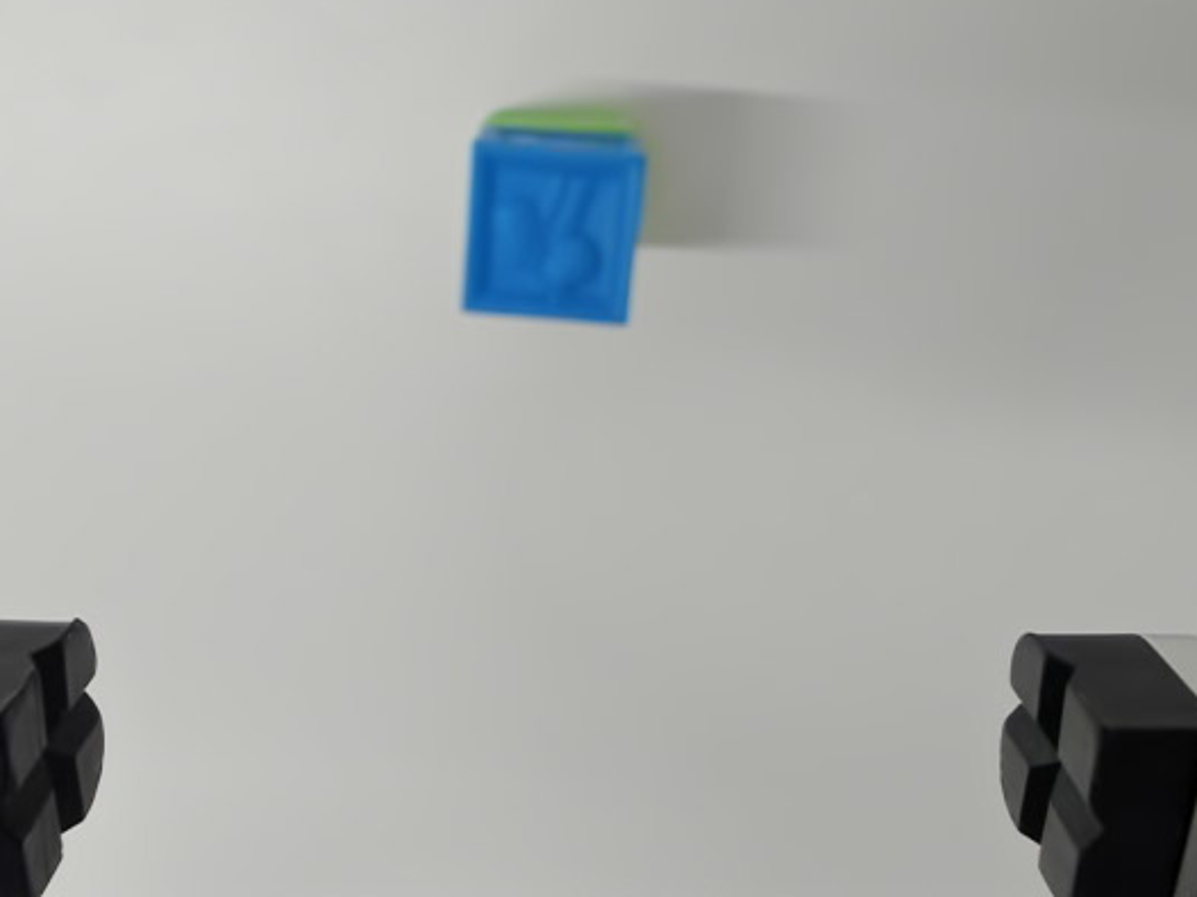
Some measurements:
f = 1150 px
- the blue cube physical width: 2.1 inches
